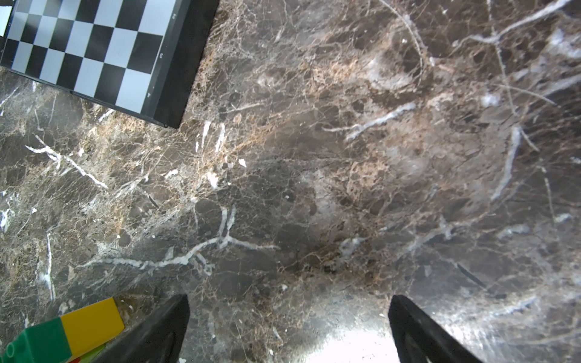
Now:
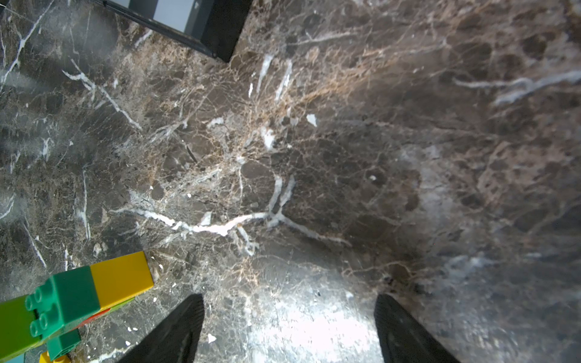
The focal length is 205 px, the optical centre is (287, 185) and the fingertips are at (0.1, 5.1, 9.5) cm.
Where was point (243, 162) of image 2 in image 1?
[196, 201]
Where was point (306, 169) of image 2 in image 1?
[243, 198]
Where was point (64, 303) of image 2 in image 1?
[37, 356]
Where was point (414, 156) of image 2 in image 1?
[309, 178]
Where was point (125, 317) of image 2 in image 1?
out of view
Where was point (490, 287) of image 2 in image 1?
[366, 256]
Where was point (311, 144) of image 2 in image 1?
[244, 179]
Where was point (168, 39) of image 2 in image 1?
[128, 115]
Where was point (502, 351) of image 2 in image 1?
[380, 298]
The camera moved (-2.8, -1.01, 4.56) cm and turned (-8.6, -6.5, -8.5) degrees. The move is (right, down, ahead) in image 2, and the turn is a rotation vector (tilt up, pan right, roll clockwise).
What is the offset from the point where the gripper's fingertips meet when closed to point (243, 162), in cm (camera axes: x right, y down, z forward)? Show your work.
Match in image 1: (196, 201)
Lens distortion: small
Without the rotation = (196, 201) rotated by (8.6, 6.5, 8.5) degrees = (223, 159)
Disparity in x = 223 - 243 = -20 px
Pixels from centre = 223 - 287 = -64 px
Depth = (focal length × move right - pixels from centre × move ahead) / disparity = (205 × (-2.8) - (-64) × 4.56) / (-20) = (-574 - (-291.84)) / (-20) = -282.16 / (-20) = 14.1 cm
Right of the camera = (x - centre x) × depth / focal length = (243 - 287) × 14.1 / 205 = -3.0 cm
Down from the camera = (y - centre y) × depth / focal length = (162 - 185) × 14.1 / 205 = -1.6 cm
Offset = (right, down, depth) - fingertips = (-3.0, -1.6, 14.1) - (0.1, 5.1, 9.5) = (-3.1, -6.7, 4.6) cm
Between the fingers? no
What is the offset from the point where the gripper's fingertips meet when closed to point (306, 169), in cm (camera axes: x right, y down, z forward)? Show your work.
Match in image 1: (243, 198)
Lens distortion: small
Without the rotation = (243, 198) rotated by (8.6, 6.5, 8.5) degrees = (268, 162)
Disparity in x = 268 - 306 = -38 px
Pixels from centre = 268 - 287 = -19 px
Depth = (focal length × move right - pixels from centre × move ahead) / disparity = (205 × (-2.8) - (-19) × 4.56) / (-38) = (-574 - (-86.64)) / (-38) = -487.36 / (-38) = 12.8 cm
Right of the camera = (x - centre x) × depth / focal length = (306 - 287) × 12.8 / 205 = 1.2 cm
Down from the camera = (y - centre y) × depth / focal length = (169 - 185) × 12.8 / 205 = -1.0 cm
Offset = (right, down, depth) - fingertips = (1.2, -1.0, 12.8) - (0.1, 5.1, 9.5) = (1.1, -6.1, 3.3) cm
Between the fingers? no
